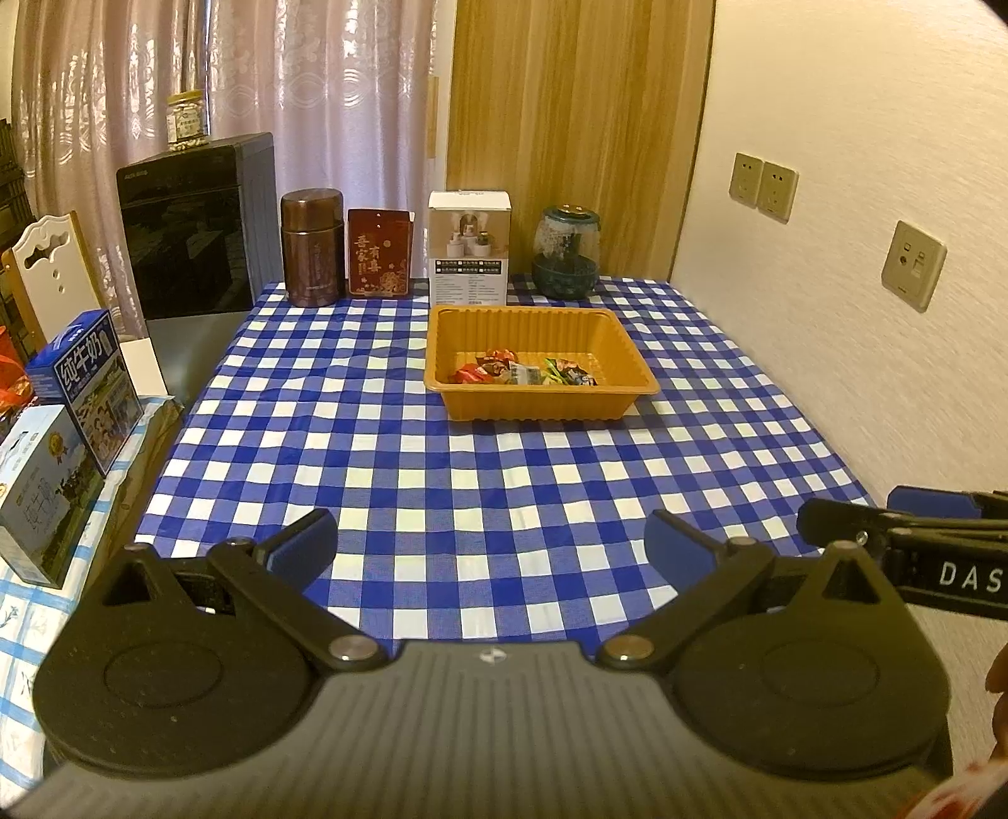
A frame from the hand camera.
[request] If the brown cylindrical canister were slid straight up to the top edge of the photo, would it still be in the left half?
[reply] yes
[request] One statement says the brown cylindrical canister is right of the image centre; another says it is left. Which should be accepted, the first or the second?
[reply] the second
